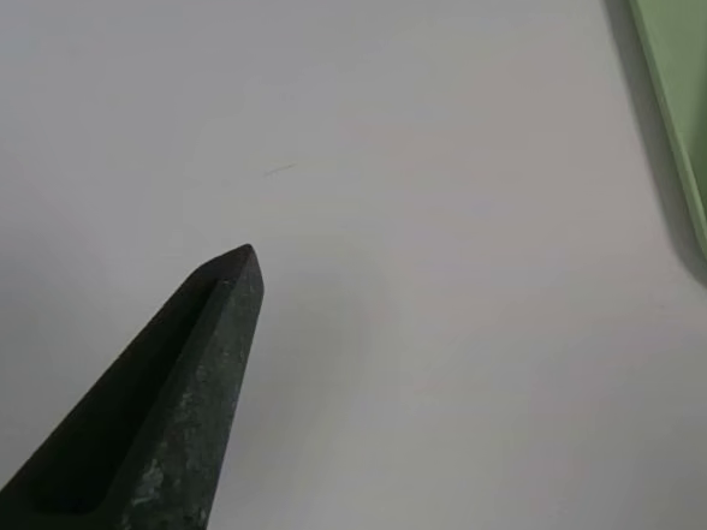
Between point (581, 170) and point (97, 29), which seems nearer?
point (581, 170)

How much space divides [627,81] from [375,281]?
0.131 meters

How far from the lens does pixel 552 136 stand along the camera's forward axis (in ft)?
0.985

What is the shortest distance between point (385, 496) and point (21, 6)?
0.768 feet

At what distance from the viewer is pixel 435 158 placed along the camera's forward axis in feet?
0.990

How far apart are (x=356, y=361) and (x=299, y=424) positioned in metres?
0.030

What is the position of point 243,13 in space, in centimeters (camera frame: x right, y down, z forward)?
(-4.1, -9.9, 32.1)

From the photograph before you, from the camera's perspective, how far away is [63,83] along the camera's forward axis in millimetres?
318

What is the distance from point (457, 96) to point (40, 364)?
182mm

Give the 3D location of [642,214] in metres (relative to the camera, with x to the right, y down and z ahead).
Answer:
(0.113, -0.020, 0.290)

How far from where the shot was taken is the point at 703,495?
10.46 inches

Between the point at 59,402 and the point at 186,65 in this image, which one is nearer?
the point at 59,402

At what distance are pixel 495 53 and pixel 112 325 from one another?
179 mm

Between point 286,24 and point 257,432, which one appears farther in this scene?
point 286,24

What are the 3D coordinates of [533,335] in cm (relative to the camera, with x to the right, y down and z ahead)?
(6.8, 2.7, 28.3)

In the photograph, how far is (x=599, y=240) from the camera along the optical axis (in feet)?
0.950

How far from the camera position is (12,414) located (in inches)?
11.47

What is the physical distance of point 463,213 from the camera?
0.296 metres

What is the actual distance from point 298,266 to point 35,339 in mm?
96

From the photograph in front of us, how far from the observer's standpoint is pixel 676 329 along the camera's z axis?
280 millimetres

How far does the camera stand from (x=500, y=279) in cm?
28.9
